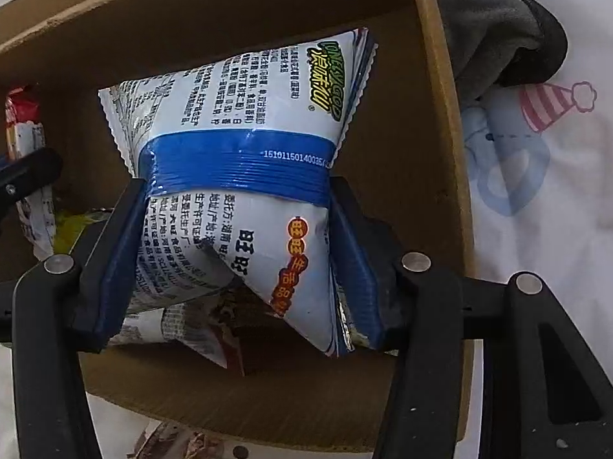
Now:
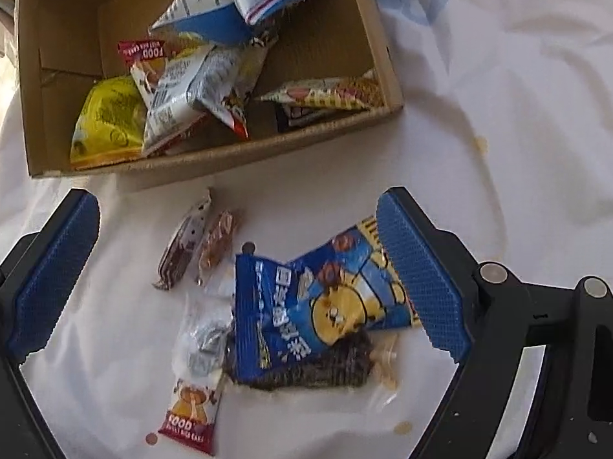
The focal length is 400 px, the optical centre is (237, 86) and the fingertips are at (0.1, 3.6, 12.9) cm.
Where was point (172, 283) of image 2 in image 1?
out of view
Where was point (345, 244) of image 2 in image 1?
out of view
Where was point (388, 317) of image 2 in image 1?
out of view
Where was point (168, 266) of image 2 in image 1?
[145, 456]
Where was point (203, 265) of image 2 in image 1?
out of view
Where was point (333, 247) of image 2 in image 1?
out of view
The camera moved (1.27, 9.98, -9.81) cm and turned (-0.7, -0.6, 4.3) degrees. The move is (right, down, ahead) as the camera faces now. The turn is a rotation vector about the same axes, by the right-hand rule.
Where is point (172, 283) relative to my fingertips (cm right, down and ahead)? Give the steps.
In image 1: out of view, so can't triangulate
Depth ≈ 26.5 cm
Right of the camera ≈ -4.8 cm
Down from the camera ≈ 14.4 cm
From the fingertips = (right, down, depth) − fingertips = (-4.8, 14.4, 26.5) − (0.1, 3.6, 12.9) = (-4.9, 10.8, 13.6) cm
Between the fingers? no
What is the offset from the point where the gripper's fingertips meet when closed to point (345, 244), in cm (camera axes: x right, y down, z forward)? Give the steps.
In image 1: out of view, so can't triangulate
Depth ≈ 20.3 cm
Right of the camera ≈ 6.0 cm
Down from the camera ≈ 8.8 cm
From the fingertips = (right, down, depth) − fingertips = (6.0, 8.8, 20.3) − (0.1, 3.6, 12.9) = (5.9, 5.2, 7.4) cm
Between the fingers? no
